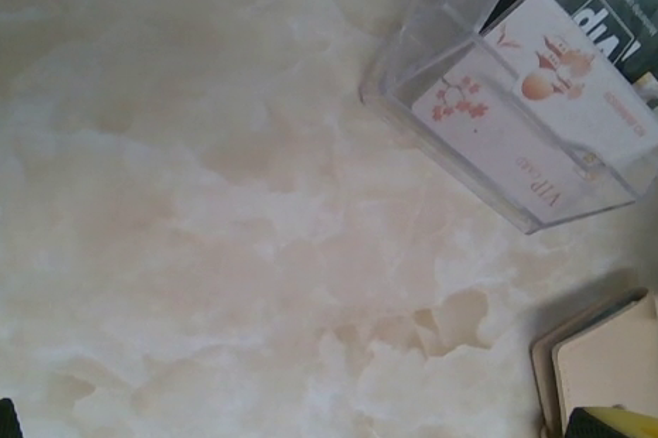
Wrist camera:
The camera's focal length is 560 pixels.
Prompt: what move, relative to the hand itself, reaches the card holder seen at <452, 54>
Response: Right 5.3 centimetres, up 4.3 centimetres, forward 12.1 centimetres.

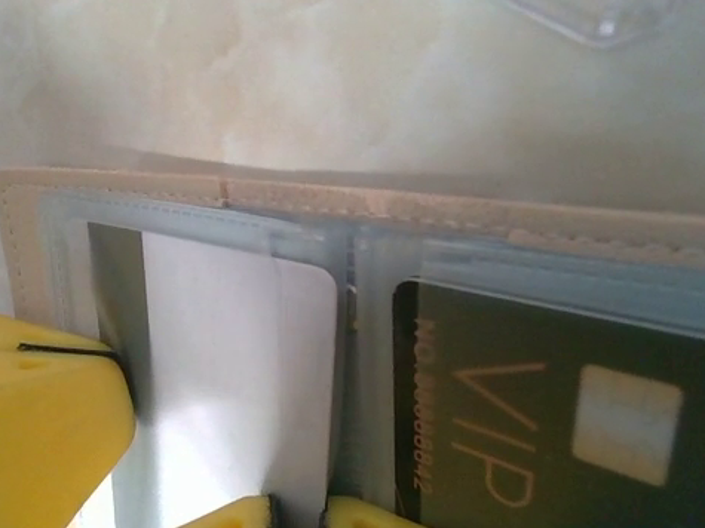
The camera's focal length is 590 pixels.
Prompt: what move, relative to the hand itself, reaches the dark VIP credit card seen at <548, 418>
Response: Right 2.8 centimetres, up 3.3 centimetres, back 1.6 centimetres.

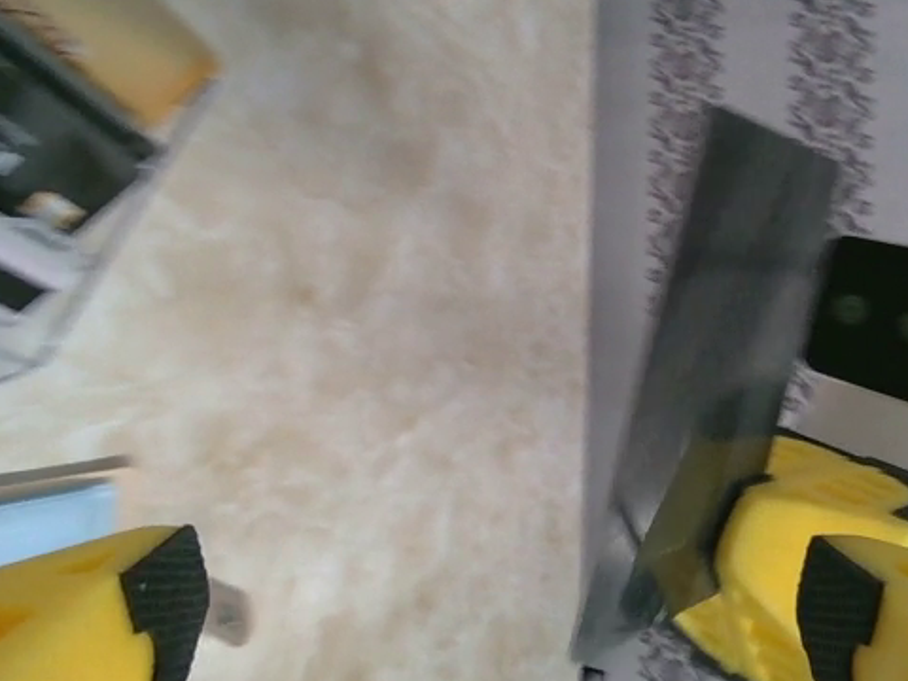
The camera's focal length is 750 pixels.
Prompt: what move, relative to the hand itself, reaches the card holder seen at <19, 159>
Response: Left 12.8 centimetres, up 1.9 centimetres, forward 12.1 centimetres.

